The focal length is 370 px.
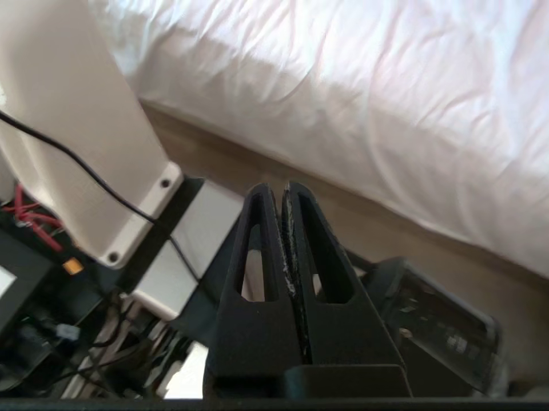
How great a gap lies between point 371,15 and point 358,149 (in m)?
0.196

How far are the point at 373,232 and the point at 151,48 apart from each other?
718 millimetres

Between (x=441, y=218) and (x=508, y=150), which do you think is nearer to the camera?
(x=508, y=150)

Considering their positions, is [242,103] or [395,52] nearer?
[395,52]

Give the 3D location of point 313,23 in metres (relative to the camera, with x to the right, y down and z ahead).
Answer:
(0.056, -0.270, 0.548)

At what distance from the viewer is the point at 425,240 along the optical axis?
1.011 m

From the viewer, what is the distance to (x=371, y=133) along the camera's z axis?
22.24 inches

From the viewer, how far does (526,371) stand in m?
0.942

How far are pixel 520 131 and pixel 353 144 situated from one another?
22.4cm

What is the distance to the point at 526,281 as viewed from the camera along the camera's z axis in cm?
100.3

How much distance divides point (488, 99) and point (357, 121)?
0.176 m

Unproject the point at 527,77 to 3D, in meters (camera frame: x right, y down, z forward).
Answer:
(0.348, -0.177, 0.524)

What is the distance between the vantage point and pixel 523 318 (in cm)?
97.7

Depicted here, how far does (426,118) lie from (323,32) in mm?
194

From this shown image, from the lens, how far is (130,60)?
65.1 centimetres

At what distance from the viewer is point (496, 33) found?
21.32 inches

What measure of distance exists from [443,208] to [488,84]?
0.201 m

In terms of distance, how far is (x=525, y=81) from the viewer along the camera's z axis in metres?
0.522

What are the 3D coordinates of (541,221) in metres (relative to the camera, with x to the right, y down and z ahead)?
(0.390, 0.024, 0.556)

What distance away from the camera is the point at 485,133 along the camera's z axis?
1.702 feet

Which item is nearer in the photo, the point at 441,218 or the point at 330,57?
the point at 330,57
